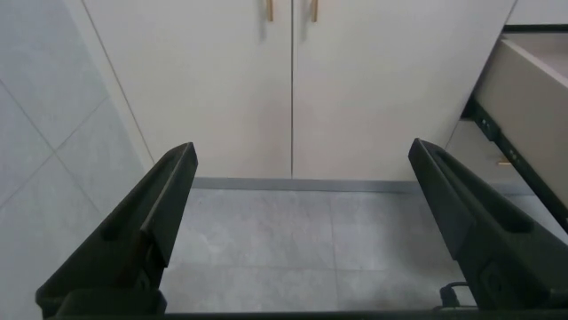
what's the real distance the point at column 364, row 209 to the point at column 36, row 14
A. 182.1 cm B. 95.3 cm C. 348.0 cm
B
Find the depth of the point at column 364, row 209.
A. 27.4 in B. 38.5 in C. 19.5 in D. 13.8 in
B
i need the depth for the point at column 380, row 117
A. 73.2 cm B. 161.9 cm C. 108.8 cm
A
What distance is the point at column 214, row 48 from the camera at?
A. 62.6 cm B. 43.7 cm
A
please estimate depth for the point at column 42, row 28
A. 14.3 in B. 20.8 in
B
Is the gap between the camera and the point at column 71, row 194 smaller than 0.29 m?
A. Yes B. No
B
